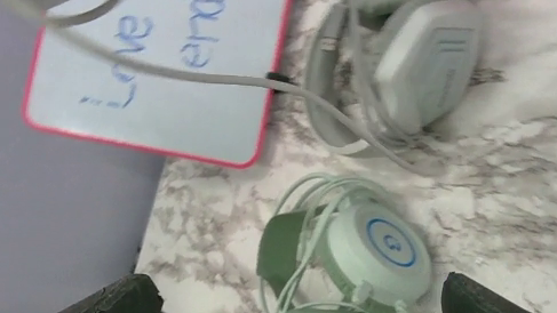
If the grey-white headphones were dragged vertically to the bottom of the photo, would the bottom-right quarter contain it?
yes
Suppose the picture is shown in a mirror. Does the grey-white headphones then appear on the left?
yes
